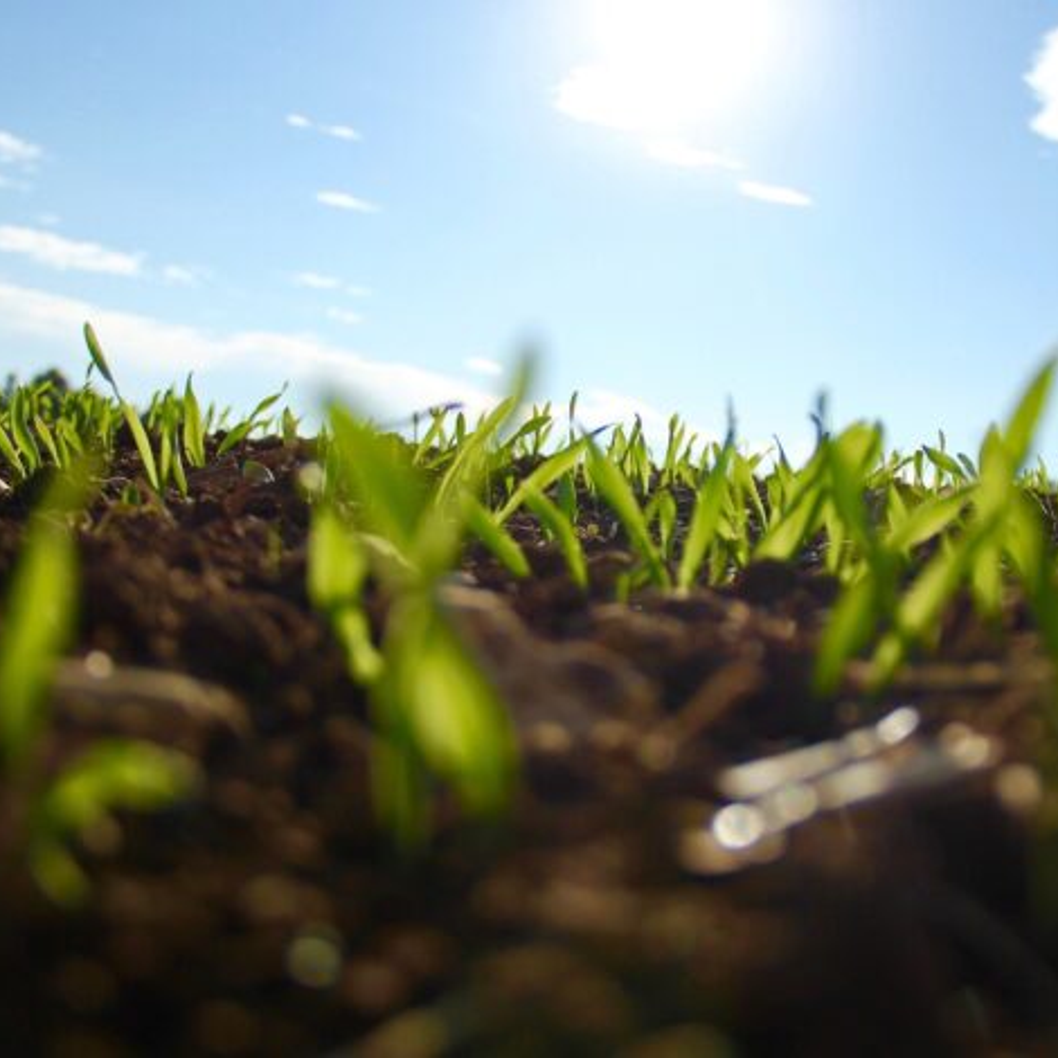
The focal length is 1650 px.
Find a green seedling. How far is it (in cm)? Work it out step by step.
Pixel: (417, 620)
Endpoints: (390, 435), (426, 836)
Size in pixels = √((426 - 390)² + (836 - 435)²) = 403 px
Real size ≈ 5.8 cm
Depth = focal length × real size / size in pixels = 1650 × 5.8 / 403 = 23.7 cm
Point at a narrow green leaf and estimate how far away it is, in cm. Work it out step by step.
Pixel: (626, 512)
Endpoints: (588, 444), (667, 586)
Size in pixels = √((667 - 588)² + (586 - 444)²) = 162 px
Real size ≈ 4.1 cm
Depth = focal length × real size / size in pixels = 1650 × 4.1 / 162 = 41.8 cm
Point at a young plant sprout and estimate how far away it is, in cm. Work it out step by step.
Pixel: (30, 705)
Endpoints: (52, 480), (84, 894)
Size in pixels = √((84 - 52)² + (894 - 480)²) = 415 px
Real size ≈ 5.7 cm
Depth = focal length × real size / size in pixels = 1650 × 5.7 / 415 = 22.7 cm
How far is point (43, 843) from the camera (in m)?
0.220
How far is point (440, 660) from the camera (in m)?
0.223
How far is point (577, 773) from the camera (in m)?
0.259
